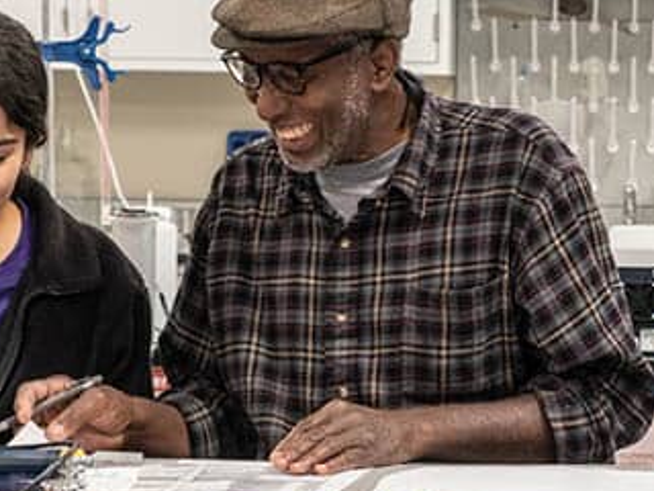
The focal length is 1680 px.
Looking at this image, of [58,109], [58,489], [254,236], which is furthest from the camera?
[58,109]

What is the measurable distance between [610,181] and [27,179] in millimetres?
2574

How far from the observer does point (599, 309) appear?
1.91 m

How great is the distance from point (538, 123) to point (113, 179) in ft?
4.62

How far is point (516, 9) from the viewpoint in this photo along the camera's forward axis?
4.49 meters

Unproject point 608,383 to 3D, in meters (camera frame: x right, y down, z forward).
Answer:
(0.32, 0.16, 1.94)

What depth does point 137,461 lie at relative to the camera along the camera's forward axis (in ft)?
5.67

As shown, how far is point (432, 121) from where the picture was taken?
2.03 metres

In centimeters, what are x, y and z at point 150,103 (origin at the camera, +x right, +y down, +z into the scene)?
(-47, -38, 450)

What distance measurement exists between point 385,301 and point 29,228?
506 millimetres

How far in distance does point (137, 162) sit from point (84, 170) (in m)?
1.08

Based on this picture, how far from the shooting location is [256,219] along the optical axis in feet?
6.68

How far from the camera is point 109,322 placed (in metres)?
2.14

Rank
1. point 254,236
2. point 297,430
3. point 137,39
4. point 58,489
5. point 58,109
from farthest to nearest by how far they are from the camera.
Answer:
point 137,39 > point 58,109 > point 254,236 > point 297,430 > point 58,489

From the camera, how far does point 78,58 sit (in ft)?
9.15

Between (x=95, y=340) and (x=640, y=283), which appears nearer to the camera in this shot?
(x=95, y=340)

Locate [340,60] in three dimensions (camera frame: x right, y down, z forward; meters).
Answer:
(0.01, -0.21, 1.90)

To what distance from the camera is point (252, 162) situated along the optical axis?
81.9 inches

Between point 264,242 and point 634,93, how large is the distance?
8.67ft

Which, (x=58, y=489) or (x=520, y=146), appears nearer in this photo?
(x=58, y=489)

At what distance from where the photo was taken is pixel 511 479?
1642 mm

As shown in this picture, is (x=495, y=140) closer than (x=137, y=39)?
Yes

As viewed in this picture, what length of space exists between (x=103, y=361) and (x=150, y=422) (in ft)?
0.97
